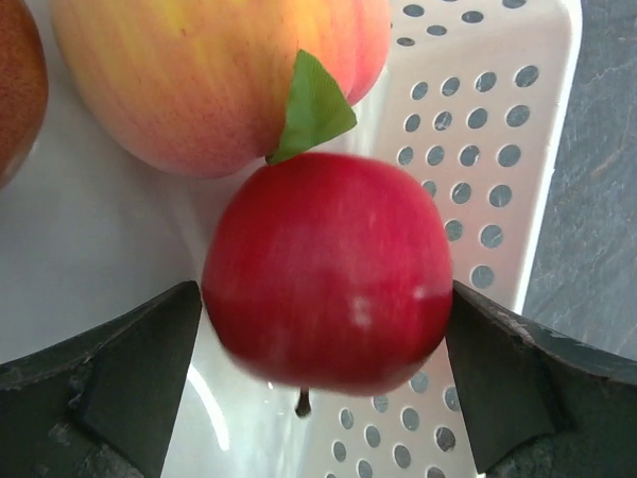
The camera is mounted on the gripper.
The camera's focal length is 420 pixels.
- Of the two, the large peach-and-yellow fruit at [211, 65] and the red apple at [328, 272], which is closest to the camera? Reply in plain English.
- Comparing how far the large peach-and-yellow fruit at [211, 65] and the red apple at [328, 272] are from the camera, the nearer is the large peach-and-yellow fruit.
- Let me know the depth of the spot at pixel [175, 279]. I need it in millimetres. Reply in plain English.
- In camera coordinates, the spot at pixel [175, 279] has a depth of 147 millimetres.
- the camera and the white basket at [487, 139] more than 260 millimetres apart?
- No.
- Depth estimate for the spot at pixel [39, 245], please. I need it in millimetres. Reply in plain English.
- The spot at pixel [39, 245] appears at a camera distance of 121 millimetres.
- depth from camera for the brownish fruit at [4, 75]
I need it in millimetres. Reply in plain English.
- The brownish fruit at [4, 75] lies at roughly 79 millimetres from the camera.
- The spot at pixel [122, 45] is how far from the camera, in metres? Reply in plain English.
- The distance from the camera to the spot at pixel [122, 45] is 0.077 metres.
